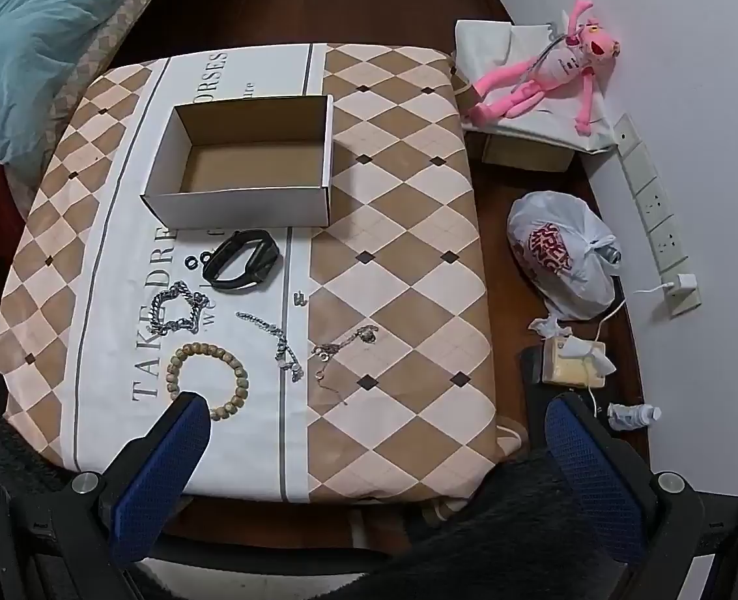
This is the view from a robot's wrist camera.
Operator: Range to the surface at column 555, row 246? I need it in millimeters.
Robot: 707 mm.
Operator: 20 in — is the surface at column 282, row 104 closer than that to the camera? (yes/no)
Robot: Yes.
